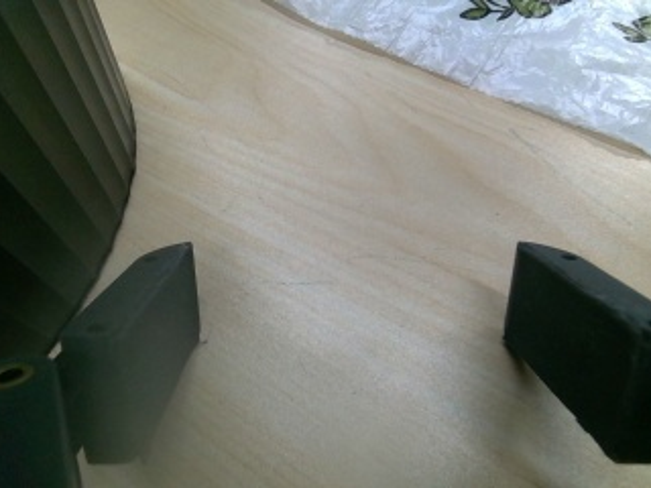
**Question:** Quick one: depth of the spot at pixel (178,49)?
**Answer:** roughly 0.154 m

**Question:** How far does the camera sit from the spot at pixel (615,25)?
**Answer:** roughly 0.162 m

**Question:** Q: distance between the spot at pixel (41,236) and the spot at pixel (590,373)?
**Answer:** roughly 0.095 m

